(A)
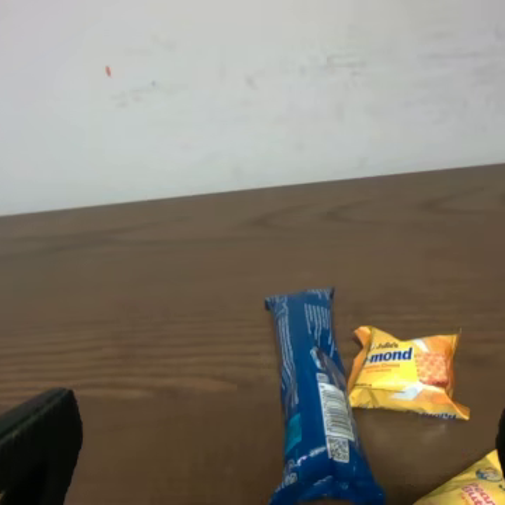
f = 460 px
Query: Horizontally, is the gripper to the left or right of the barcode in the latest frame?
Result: Left.
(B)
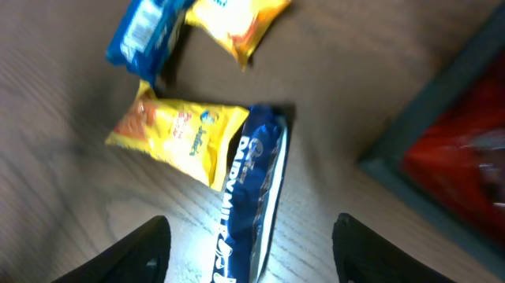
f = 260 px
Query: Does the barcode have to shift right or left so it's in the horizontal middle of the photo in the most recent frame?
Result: Right.
